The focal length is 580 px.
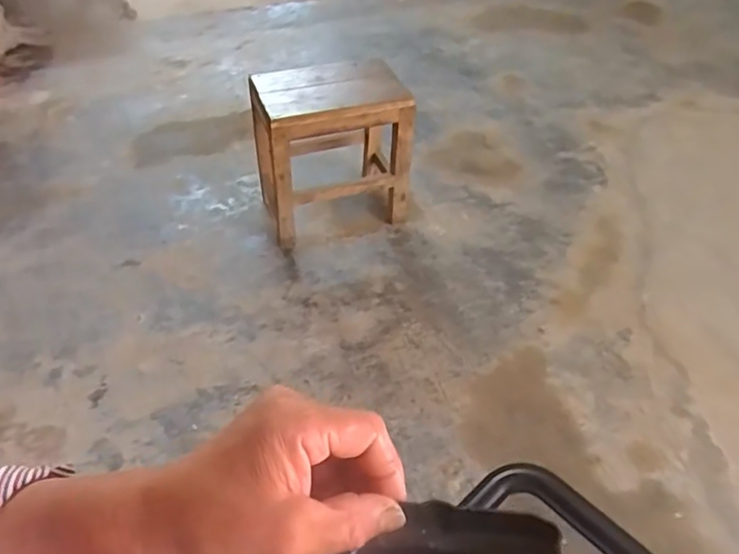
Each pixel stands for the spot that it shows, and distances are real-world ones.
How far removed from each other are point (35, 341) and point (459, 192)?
3.012 ft

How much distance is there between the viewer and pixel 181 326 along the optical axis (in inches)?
40.10

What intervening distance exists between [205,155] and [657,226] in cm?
105.6

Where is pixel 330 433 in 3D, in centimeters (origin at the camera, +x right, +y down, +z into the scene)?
(-1.8, 7.3, 26.9)

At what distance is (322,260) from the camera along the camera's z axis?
1166 millimetres

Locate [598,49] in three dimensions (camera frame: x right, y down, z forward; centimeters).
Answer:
(69.7, -69.7, 182.3)

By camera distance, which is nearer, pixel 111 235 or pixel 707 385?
pixel 707 385

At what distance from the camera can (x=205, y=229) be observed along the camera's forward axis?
1220mm

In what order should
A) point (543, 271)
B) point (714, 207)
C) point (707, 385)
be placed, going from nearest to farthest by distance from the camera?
point (707, 385), point (543, 271), point (714, 207)

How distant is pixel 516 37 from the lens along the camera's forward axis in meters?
1.921

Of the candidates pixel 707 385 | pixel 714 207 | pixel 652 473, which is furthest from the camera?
pixel 714 207

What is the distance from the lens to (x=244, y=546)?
0.247m

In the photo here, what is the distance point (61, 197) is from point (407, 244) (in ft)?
2.626

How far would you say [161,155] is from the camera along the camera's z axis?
56.06 inches

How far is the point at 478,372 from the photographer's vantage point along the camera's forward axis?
38.76 inches

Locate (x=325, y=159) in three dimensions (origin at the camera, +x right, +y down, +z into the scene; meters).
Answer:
(-0.098, -0.259, 1.273)

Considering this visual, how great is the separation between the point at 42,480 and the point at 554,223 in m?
1.133

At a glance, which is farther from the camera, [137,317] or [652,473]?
[137,317]

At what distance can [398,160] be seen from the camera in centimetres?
113.0

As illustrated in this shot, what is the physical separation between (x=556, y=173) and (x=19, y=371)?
1.192 meters

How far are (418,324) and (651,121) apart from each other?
3.112ft

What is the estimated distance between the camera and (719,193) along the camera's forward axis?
1.380 meters

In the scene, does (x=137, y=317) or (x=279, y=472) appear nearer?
(x=279, y=472)
